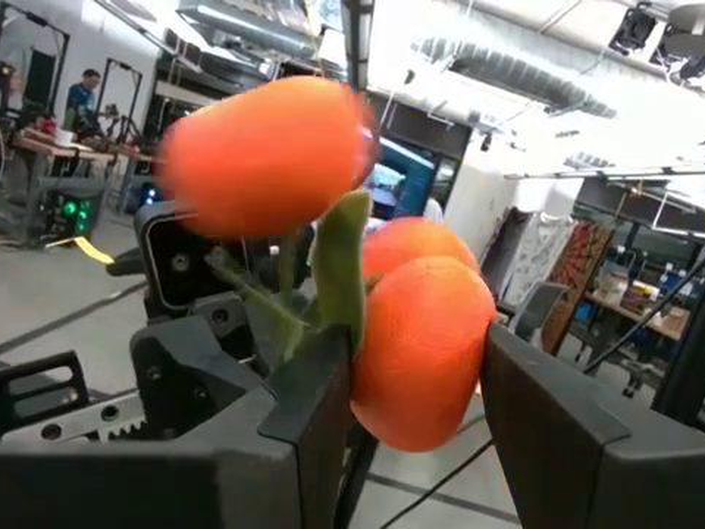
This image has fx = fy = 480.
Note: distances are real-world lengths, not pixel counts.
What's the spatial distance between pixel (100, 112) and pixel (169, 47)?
1.06 m

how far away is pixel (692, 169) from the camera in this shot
3.91 m

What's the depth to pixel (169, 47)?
5.25 m

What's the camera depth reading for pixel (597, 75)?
3.62 m

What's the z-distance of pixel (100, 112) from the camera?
4.90 m

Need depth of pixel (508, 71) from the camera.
3.86 m

